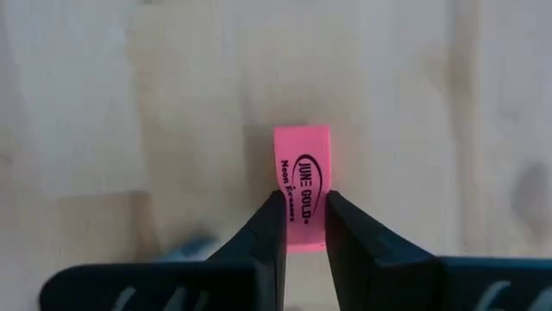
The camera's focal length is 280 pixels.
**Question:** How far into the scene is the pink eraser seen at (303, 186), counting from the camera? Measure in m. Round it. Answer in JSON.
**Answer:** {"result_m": 0.10}

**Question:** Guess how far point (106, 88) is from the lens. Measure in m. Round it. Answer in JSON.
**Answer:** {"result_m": 0.10}

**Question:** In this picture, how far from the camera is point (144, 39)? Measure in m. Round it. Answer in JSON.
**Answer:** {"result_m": 0.10}

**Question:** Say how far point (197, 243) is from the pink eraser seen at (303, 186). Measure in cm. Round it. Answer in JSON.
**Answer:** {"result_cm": 5}

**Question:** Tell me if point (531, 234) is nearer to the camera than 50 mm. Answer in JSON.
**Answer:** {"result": false}

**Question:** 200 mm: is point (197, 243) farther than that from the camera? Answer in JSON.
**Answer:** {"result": false}

